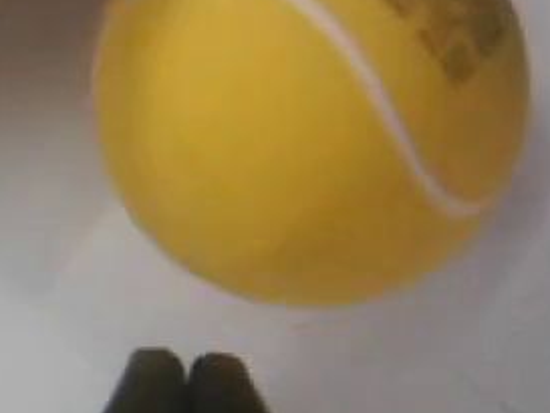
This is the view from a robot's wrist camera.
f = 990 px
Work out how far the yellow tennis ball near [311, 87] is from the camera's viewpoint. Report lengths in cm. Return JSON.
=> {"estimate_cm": 10.6}
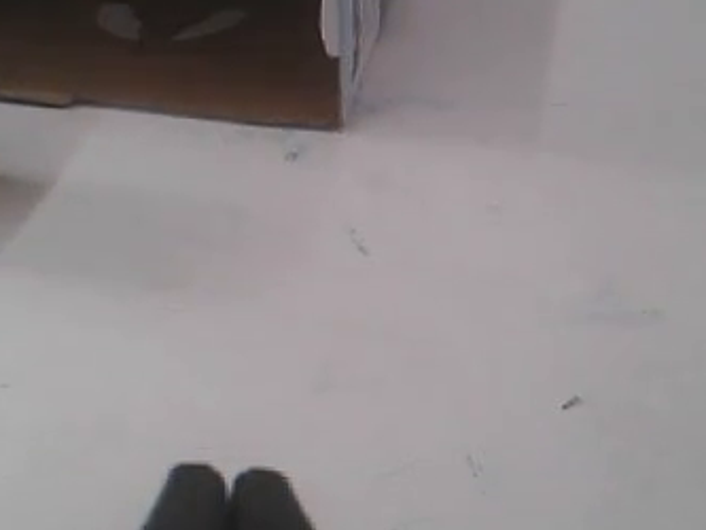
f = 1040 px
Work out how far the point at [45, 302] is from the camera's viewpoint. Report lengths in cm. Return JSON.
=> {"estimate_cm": 37.5}
